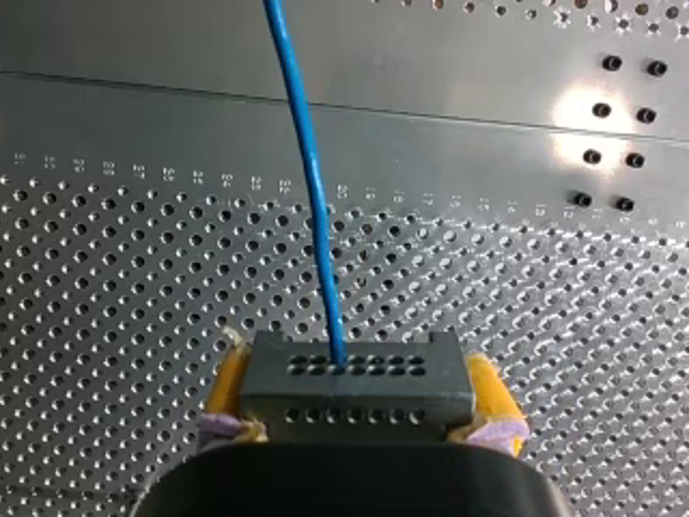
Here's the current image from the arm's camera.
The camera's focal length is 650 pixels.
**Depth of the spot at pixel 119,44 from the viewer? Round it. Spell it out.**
forty-two centimetres

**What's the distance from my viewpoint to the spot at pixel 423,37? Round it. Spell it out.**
forty-two centimetres

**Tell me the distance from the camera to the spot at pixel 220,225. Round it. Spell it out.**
forty-six centimetres

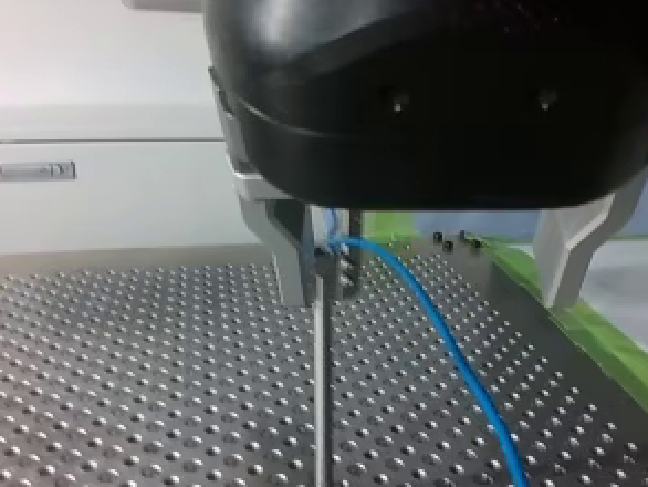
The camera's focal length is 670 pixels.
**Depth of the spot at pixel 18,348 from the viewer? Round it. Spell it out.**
forty-seven centimetres

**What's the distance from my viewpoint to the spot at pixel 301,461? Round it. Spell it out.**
thirty-four centimetres

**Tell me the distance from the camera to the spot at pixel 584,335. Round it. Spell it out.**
forty-eight centimetres

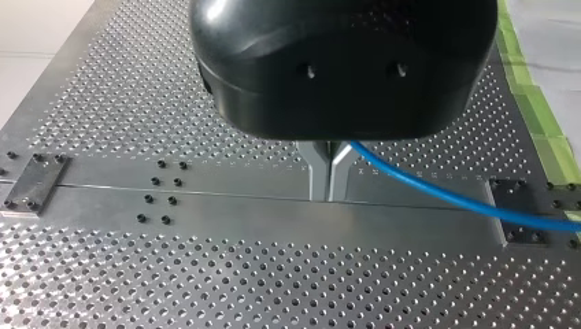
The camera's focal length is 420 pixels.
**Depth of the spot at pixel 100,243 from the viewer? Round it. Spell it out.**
fifty centimetres

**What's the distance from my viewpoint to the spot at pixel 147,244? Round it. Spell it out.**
fifty centimetres

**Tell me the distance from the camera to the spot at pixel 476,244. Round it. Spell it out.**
fifty centimetres

